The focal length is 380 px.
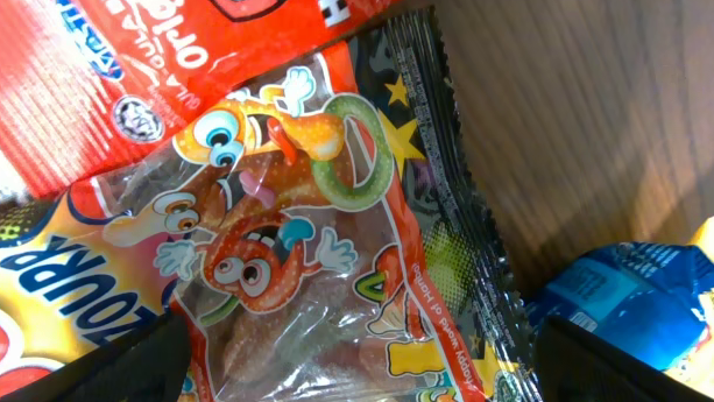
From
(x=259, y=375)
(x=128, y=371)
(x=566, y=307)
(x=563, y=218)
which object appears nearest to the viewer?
(x=128, y=371)

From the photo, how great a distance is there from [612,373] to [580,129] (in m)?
0.10

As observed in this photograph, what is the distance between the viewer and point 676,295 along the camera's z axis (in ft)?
0.38

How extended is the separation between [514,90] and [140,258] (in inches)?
4.53

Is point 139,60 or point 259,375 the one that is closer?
point 139,60

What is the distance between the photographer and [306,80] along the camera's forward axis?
3.29 inches

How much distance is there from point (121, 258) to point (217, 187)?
26 millimetres

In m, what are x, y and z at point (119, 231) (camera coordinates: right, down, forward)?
(-0.051, 0.007, 0.081)

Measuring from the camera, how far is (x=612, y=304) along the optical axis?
118mm

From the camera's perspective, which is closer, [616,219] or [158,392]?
[158,392]

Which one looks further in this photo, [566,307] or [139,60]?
[566,307]

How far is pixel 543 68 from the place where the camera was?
4.77 inches

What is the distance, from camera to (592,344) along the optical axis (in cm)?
7.5

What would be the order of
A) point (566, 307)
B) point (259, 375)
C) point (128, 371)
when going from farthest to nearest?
point (566, 307)
point (259, 375)
point (128, 371)

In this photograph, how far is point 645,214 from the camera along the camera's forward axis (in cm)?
16.2

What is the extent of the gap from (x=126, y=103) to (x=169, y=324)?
49 mm

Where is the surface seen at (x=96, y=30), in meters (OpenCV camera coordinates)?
(-0.049, -0.032, 0.071)

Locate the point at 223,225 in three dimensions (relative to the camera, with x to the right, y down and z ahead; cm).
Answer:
(-3.1, 0.6, 8.7)

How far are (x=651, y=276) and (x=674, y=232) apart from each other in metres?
0.08

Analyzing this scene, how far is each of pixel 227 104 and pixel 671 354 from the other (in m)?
0.14

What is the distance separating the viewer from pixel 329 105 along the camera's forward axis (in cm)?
8.6

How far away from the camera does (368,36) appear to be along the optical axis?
0.282ft

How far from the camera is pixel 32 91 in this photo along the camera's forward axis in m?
0.07
